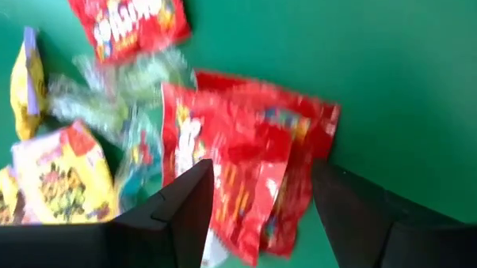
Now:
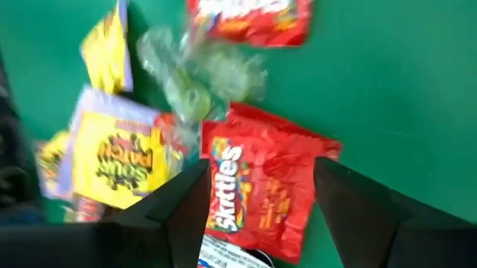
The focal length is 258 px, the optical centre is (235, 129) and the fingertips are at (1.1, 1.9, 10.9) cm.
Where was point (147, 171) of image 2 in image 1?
[82, 189]
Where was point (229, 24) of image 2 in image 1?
[122, 41]
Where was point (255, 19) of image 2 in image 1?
[143, 26]
